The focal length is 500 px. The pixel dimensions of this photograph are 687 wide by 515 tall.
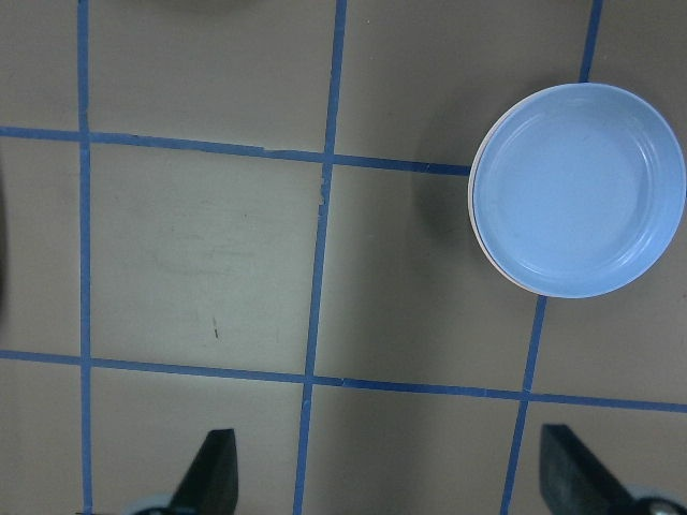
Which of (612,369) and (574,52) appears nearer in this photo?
(574,52)

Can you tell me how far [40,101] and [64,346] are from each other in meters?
0.253

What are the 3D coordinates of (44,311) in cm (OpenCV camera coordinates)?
(-32.0, 5.5, 52.7)

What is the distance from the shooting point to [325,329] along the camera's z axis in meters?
0.534

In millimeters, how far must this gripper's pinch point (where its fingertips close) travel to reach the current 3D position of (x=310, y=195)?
370

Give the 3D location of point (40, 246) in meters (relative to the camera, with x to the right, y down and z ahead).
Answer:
(-0.316, -0.014, 0.513)

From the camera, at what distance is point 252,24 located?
1.552ft

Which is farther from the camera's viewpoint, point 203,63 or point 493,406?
point 493,406

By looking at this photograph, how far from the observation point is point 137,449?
56.0cm

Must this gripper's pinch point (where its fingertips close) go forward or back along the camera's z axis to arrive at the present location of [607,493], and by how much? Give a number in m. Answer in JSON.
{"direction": "back", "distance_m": 0.049}

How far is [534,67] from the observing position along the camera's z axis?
0.486 meters

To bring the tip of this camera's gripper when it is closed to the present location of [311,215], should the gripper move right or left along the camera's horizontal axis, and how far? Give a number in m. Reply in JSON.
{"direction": "left", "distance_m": 0.048}

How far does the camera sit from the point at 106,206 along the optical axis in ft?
1.660

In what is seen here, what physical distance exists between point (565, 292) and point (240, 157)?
0.352 meters

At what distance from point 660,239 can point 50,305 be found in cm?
62.8

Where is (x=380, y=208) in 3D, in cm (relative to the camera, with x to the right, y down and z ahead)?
(3.5, -5.2, 51.0)

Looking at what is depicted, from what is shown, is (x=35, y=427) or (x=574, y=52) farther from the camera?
(x=35, y=427)

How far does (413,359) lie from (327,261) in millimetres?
144

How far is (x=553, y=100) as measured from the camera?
47.1 cm

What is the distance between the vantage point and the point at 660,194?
19.23 inches

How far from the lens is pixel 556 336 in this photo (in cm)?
54.2

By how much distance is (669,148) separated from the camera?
470mm

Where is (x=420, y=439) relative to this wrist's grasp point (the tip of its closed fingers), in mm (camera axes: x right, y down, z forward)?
(71, 146, 402)

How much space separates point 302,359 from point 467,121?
301mm
